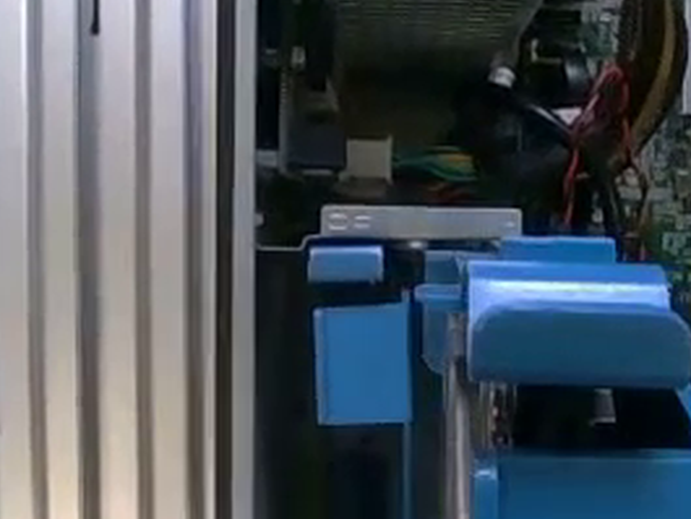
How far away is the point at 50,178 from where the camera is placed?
38.2 cm

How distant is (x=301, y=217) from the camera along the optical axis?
0.254m

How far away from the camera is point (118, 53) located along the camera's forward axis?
1.256 ft

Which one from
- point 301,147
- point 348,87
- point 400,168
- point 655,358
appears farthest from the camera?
point 348,87

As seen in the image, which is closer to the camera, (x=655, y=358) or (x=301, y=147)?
(x=655, y=358)

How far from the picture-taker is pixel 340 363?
0.228 metres

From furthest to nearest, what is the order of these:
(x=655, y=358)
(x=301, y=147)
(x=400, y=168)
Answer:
(x=400, y=168)
(x=301, y=147)
(x=655, y=358)

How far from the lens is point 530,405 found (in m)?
0.092

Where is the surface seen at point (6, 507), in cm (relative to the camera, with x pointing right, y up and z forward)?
(-12.2, -9.0, 37.9)

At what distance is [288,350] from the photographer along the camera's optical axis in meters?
0.248

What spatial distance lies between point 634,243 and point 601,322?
0.933 feet

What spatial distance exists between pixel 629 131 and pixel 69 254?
0.666 ft

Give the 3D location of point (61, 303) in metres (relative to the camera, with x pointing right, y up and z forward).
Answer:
(-0.102, -0.016, 0.381)

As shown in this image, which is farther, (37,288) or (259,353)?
(37,288)

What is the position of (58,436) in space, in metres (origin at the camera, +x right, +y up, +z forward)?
(-0.103, -0.064, 0.380)

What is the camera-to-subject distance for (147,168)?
0.382 metres

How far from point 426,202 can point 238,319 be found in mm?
104

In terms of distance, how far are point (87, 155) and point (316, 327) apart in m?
0.184

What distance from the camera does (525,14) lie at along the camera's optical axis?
0.260m

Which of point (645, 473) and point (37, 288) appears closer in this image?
point (645, 473)

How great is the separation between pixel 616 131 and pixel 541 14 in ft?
0.240

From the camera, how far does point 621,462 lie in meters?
0.088

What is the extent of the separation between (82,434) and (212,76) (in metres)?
0.138
